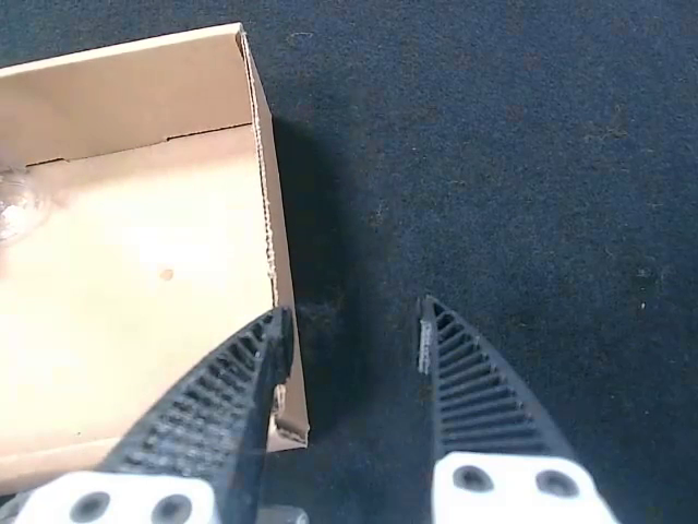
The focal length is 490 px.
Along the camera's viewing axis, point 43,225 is 8.9 inches out.
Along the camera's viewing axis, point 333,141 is 9.0 inches out.
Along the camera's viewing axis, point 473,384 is 4.0 inches out.
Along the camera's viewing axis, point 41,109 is 8.2 inches out.
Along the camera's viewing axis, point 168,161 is 8.6 inches out.
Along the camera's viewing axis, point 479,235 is 7.9 inches out.
